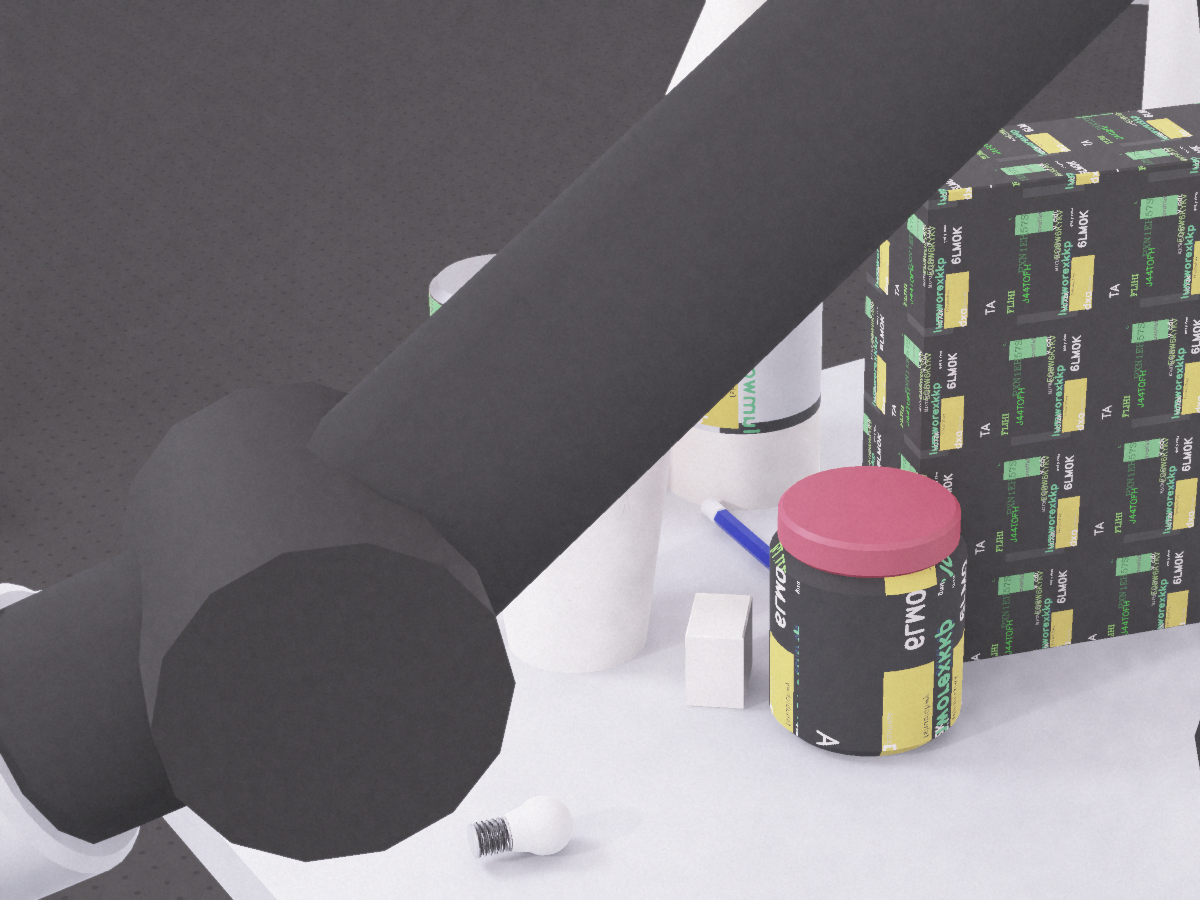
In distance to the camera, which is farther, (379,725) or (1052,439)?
(1052,439)

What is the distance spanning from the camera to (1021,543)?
1150 millimetres

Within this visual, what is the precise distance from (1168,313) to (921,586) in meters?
0.163

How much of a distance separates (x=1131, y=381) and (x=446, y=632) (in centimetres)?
60.3

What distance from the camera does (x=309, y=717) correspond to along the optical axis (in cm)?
58.9

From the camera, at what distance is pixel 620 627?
1.162 m

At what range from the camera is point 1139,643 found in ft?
3.870

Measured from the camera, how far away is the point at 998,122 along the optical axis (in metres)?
0.648

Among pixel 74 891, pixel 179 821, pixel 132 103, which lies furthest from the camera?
pixel 132 103

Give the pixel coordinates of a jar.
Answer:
[867, 610]

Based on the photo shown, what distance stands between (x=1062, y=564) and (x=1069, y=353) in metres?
0.098

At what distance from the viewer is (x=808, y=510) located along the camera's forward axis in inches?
42.78

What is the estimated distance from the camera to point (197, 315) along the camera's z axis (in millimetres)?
3393

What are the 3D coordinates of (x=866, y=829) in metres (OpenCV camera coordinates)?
(0.103, 0.146, 1.056)

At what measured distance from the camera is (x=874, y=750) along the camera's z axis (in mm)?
1094

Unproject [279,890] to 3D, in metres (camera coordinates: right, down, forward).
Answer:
(-0.120, 0.165, 1.028)

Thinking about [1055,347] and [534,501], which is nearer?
[534,501]

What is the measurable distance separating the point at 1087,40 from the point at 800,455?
0.653 meters
